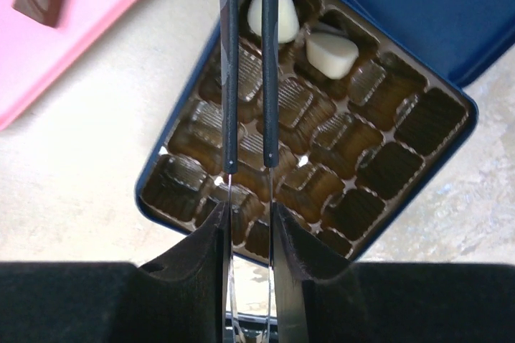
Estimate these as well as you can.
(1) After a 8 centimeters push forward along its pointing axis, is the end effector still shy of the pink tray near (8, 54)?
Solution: Yes
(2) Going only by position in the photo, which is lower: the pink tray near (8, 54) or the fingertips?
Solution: The fingertips
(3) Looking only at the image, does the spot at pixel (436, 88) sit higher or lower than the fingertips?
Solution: Higher
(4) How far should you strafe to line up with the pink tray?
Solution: Left 16.9 centimeters
